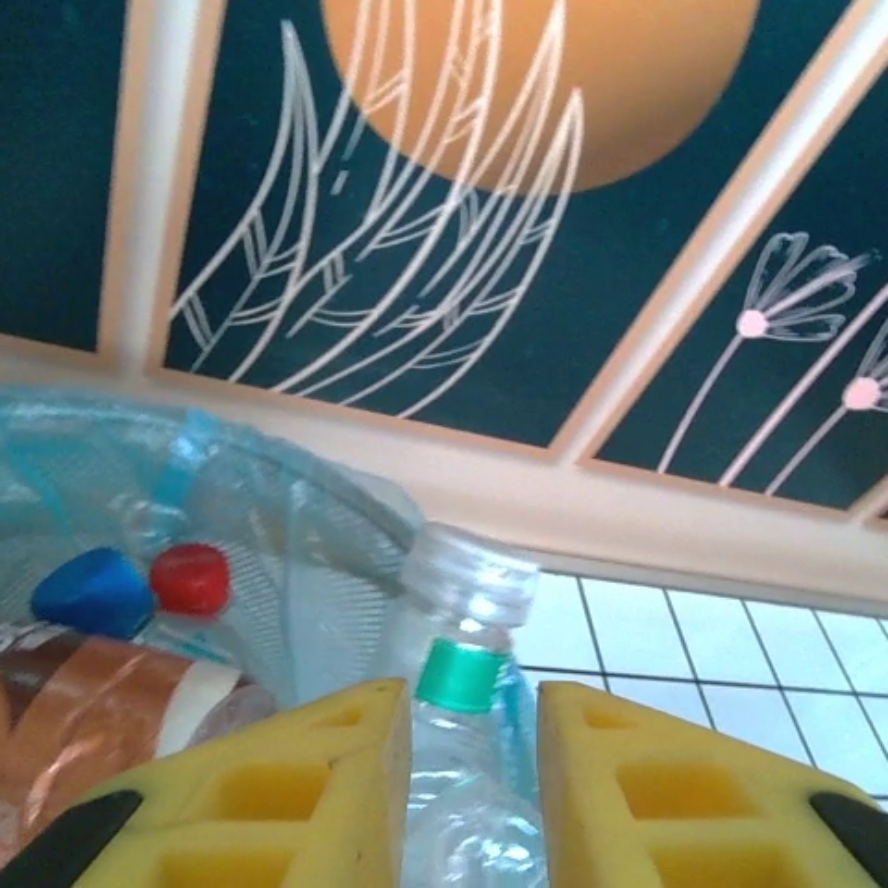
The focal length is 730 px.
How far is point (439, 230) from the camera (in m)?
0.459
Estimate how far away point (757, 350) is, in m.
0.566
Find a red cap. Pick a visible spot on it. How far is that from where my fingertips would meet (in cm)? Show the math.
Where the fingertips would meet: at (473, 714), depth ~ 9.4 cm
Red cap: at (189, 574), depth ~ 27.9 cm
Ahead = object depth - fingertip depth = 27.9 - 9.4 = 18.5 cm
Right of the fingertips ~ -10.6 cm
Down from the fingertips ~ 1.4 cm
Distance = sqrt(ahead**2 + right**2 + down**2) = sqrt(18.5**2 + (-10.6)**2 + 1.4**2) = 21.4 cm
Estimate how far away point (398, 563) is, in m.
0.273
